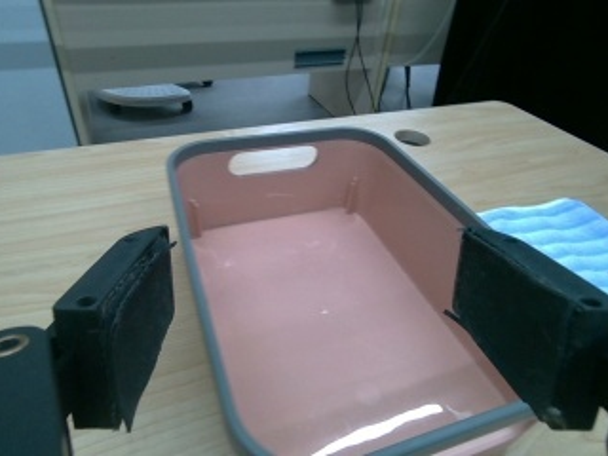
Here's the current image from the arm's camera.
Along the viewing direction, how far away is the point at (x=342, y=208)? Don't use digits.
Forty-three centimetres.
Now find how far the point at (x=569, y=306) is from the point at (x=586, y=111). Don't use digits.
One hundred thirty-nine centimetres.
Need depth of the point at (x=327, y=170) from the camera. Don't use digits.
Thirty-nine centimetres.
depth from camera for the point at (x=586, y=111)
Don't use digits.
One hundred twenty centimetres.
The point at (x=130, y=126) to the point at (x=327, y=170), how far? Don't use digits.
One hundred sixty-two centimetres.
